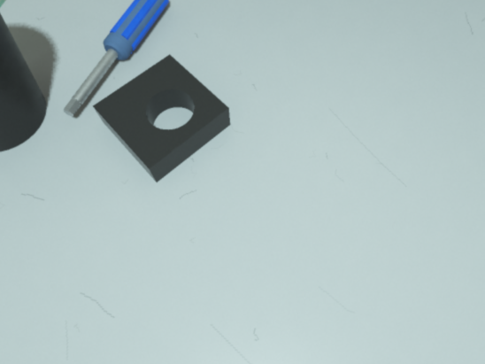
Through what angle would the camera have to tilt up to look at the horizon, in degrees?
67
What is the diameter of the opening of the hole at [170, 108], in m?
0.03
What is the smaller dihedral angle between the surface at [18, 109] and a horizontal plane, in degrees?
82
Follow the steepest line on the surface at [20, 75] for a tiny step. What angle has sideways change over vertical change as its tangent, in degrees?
8
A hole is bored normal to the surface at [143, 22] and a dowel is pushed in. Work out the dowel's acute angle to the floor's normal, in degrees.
67
